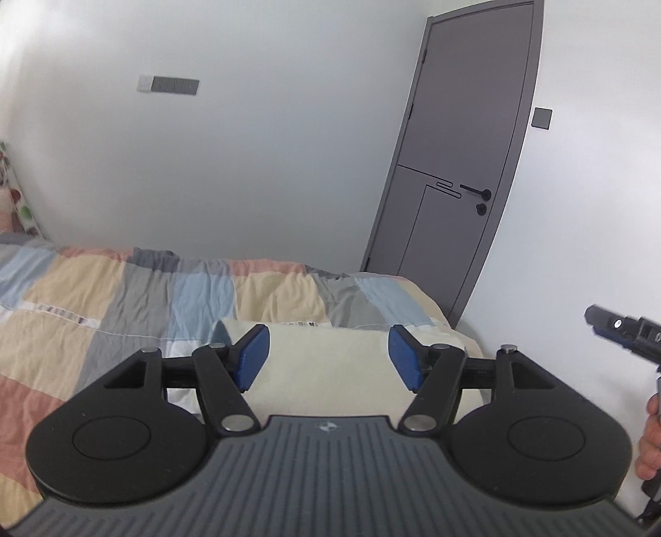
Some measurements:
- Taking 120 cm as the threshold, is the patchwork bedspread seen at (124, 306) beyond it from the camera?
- no
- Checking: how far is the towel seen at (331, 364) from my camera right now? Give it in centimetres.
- 50.0 cm
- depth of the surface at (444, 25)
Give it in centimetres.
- 131.1 cm
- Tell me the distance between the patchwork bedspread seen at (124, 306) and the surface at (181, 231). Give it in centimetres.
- 107.0 cm
